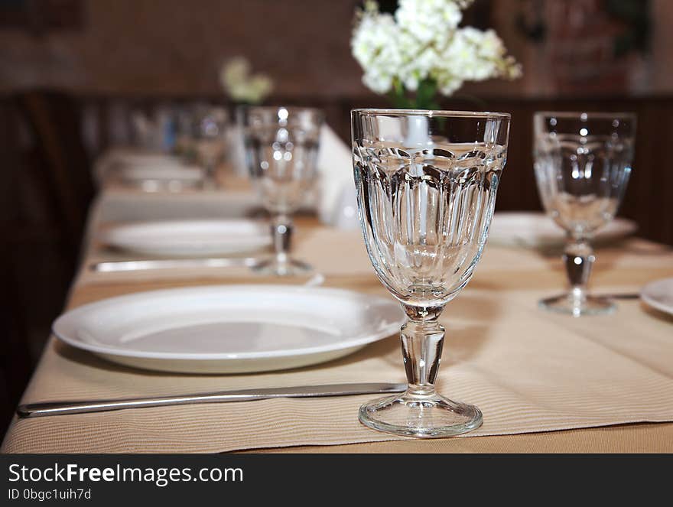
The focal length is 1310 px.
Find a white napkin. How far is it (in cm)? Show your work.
Location: (336, 182)
Edges: (327, 125), (341, 228)
Apparent size = √((341 − 327)² + (228 − 125)²) = 104 px
Real size ≈ 11.7 cm
Depth = focal length × real size / apparent size = 1310 × 11.7 / 104 = 147.4 cm
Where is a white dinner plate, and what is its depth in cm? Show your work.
Location: (230, 327)
Edges: (56, 333), (401, 321)
Apparent size = √((401 − 56)² + (333 − 321)²) = 345 px
Real size ≈ 23.3 cm
Depth = focal length × real size / apparent size = 1310 × 23.3 / 345 = 88.5 cm
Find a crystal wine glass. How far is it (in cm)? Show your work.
Location: (424, 238)
Edges: (417, 435), (429, 112)
Apparent size = √((429 − 417)² + (435 − 112)²) = 323 px
Real size ≈ 17.8 cm
Depth = focal length × real size / apparent size = 1310 × 17.8 / 323 = 72.2 cm
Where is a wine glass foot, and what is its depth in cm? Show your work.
Location: (421, 415)
Edges: (359, 414), (482, 418)
Apparent size = √((482 − 359)² + (418 − 414)²) = 123 px
Real size ≈ 6.7 cm
Depth = focal length × real size / apparent size = 1310 × 6.7 / 123 = 71.4 cm
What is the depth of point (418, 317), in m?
0.724
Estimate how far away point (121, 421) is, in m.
0.710
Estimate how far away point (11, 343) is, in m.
1.391
